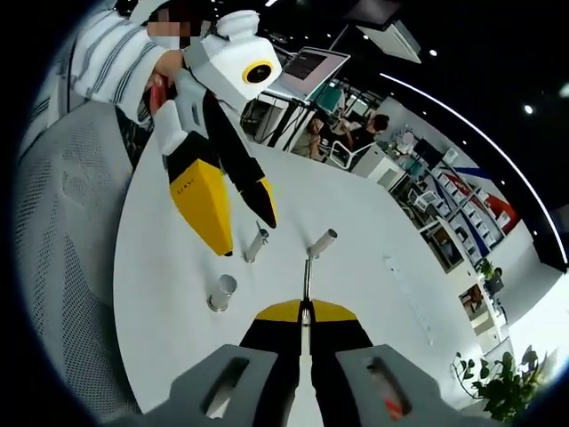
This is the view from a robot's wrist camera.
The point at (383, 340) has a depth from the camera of 27.4 cm.
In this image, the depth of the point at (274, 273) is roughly 27.4 cm.
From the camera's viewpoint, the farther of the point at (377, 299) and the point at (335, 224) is the point at (335, 224).
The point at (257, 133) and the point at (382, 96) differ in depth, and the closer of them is the point at (257, 133).
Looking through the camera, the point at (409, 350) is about 27.9 cm away.
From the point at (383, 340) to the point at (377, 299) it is 9.5 cm.
